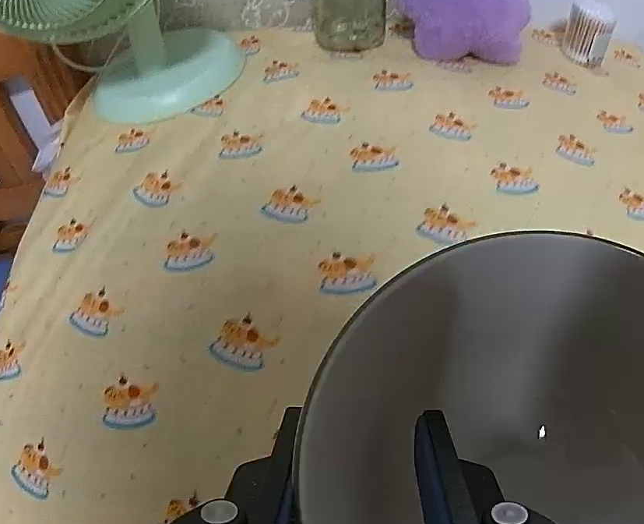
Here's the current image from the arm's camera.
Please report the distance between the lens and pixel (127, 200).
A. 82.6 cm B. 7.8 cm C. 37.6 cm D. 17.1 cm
C
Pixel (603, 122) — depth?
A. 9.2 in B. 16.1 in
B
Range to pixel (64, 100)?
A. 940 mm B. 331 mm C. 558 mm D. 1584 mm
C
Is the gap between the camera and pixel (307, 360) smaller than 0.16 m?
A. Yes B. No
B
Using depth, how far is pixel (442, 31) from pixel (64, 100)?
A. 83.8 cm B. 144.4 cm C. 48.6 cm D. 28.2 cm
C
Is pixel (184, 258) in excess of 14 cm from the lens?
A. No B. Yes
B
